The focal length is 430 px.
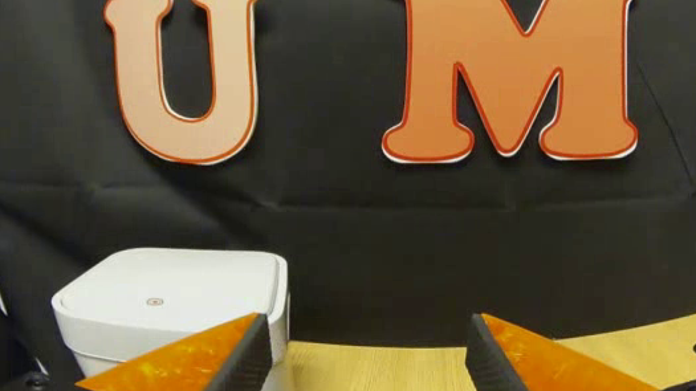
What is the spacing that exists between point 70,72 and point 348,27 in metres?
0.504

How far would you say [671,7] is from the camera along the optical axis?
0.443 meters

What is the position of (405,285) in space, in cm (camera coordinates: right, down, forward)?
(8.4, 15.7, 62.7)

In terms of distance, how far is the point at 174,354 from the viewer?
4.82 inches

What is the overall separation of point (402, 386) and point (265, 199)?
37.6 cm

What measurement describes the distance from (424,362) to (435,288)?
14.4cm

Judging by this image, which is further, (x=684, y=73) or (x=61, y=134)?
(x=61, y=134)

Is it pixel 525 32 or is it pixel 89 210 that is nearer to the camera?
pixel 525 32

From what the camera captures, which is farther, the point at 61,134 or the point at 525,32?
the point at 61,134

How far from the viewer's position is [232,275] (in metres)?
0.438

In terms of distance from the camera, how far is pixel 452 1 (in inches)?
19.28

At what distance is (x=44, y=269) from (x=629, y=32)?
3.675 ft

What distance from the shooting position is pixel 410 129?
0.553 m

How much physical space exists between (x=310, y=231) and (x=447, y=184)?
0.212m

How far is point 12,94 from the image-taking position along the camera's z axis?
605mm

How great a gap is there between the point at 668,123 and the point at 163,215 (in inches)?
32.17

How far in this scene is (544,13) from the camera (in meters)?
0.472

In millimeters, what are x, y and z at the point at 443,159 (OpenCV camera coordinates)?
(128, -52, 556)

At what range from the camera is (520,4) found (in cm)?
48.0

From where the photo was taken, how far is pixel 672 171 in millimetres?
517

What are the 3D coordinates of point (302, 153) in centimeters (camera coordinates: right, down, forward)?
(-6.4, -6.7, 59.5)
